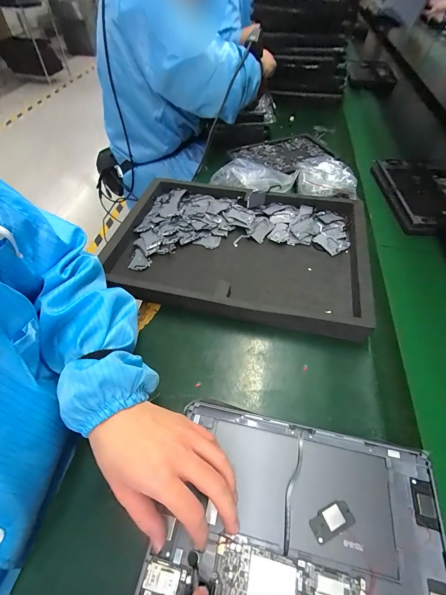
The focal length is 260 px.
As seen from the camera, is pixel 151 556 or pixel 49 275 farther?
pixel 49 275

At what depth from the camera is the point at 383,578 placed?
0.690 ft

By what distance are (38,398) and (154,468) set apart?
0.126 metres

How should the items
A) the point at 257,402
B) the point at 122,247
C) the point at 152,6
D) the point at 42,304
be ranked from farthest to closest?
the point at 152,6 → the point at 122,247 → the point at 257,402 → the point at 42,304

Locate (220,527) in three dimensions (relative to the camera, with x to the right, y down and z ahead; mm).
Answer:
(-2, 213, 236)

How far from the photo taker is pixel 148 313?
1.335ft

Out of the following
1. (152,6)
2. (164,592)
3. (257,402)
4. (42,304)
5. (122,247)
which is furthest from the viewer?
(152,6)

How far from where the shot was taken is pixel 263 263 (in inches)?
17.66

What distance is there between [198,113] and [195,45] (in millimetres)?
123

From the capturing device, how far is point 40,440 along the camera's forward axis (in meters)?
0.244

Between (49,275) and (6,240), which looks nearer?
(6,240)

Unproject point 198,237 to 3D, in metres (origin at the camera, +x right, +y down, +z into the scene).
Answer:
(-0.045, -0.108, 0.477)

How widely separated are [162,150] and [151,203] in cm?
33.5

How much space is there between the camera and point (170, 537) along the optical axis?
23.0 centimetres

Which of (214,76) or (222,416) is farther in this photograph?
(214,76)

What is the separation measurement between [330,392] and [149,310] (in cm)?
28.5

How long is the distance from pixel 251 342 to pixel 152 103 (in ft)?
2.147

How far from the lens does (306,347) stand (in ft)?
1.207

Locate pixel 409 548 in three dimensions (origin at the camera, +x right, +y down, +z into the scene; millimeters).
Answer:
(164, 221, 222)

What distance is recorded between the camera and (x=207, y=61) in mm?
570

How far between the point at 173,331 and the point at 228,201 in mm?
292

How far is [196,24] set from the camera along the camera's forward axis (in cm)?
52.6

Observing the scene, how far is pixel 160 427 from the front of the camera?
0.233 m
